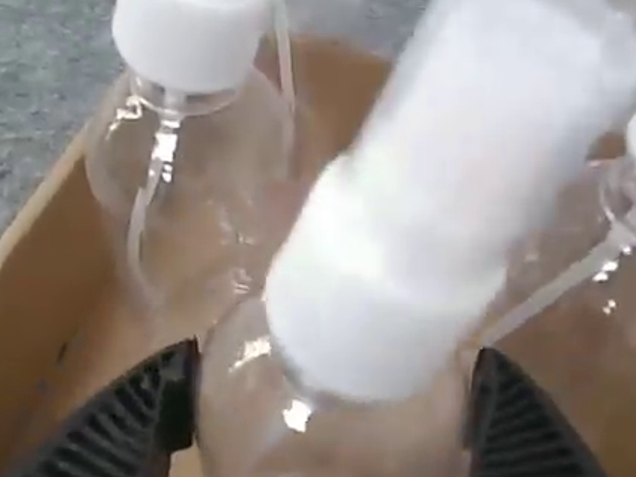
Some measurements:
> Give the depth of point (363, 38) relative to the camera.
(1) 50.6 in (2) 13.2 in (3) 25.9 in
(2) 13.2 in
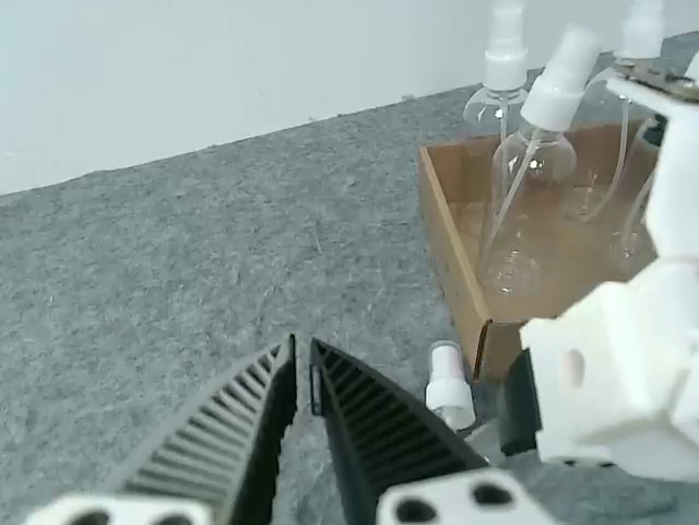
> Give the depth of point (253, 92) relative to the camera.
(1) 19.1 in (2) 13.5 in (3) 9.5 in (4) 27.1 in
(1) 19.1 in
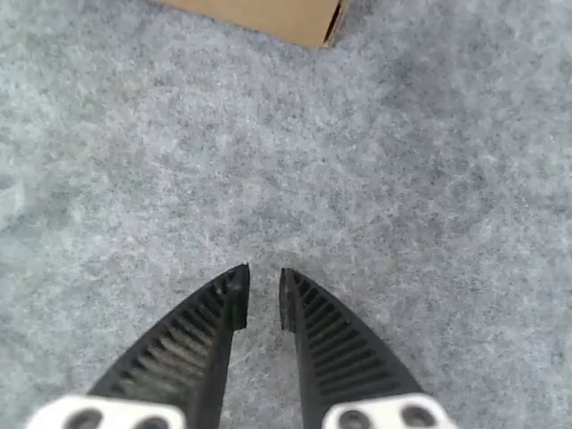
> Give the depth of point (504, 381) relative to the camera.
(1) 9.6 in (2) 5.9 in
(2) 5.9 in
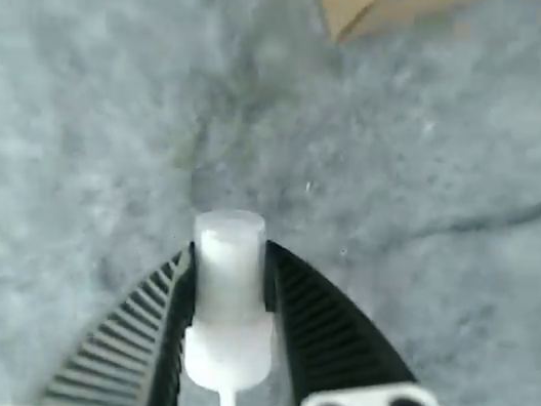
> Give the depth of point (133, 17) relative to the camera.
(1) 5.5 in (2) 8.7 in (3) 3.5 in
(1) 5.5 in
